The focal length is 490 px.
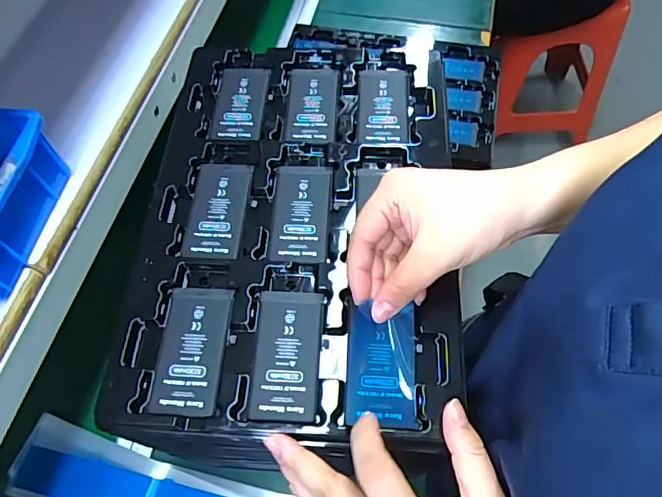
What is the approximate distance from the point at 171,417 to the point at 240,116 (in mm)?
247

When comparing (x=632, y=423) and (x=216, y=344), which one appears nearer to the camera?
(x=632, y=423)

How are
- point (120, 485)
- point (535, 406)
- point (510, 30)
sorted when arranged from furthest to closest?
point (510, 30) > point (120, 485) > point (535, 406)

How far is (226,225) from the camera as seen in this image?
368mm

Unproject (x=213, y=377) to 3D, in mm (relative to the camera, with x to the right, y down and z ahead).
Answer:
(-76, 83, 316)

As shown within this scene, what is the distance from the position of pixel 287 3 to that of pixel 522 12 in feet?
1.72

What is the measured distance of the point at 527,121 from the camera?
1.41 metres

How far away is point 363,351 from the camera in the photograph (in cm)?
32.1

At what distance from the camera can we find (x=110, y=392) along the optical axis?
307 millimetres

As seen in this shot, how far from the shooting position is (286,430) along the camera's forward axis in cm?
29.5

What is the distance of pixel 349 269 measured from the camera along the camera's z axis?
30.7cm

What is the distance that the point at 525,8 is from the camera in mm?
1084

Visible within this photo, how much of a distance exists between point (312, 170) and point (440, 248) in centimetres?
14.2

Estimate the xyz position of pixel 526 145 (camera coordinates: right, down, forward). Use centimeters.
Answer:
(60.2, -31.6, 150.9)

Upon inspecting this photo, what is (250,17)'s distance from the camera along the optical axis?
103.6 cm

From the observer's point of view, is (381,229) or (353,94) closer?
(381,229)

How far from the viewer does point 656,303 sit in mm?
177

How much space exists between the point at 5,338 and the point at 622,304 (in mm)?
385

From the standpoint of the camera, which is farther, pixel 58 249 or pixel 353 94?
pixel 353 94

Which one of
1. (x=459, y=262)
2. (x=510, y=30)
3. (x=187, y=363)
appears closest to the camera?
(x=459, y=262)

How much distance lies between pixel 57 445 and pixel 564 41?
51.75 inches

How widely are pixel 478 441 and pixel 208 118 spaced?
12.66 inches

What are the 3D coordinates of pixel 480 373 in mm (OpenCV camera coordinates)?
(95, 79, 310)
